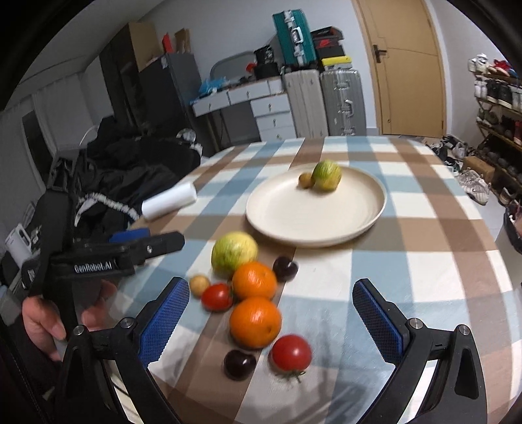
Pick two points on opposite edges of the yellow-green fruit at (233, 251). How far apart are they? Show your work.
Physical size ≈ 5.3 cm
Edge pixels: (211, 265), (253, 239)
Size in pixels = sqrt((253 - 211)^2 + (265 - 239)^2) = 49 px
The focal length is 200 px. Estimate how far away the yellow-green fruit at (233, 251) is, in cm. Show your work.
Depth = focal length * physical size / size in pixels = 200 * 5.3 / 49 = 21.6 cm
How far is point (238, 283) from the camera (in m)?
0.173
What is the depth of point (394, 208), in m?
0.250
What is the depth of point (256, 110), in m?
1.641
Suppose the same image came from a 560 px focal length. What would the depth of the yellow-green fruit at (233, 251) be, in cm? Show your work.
Depth = focal length * physical size / size in pixels = 560 * 5.3 / 49 = 60.6 cm
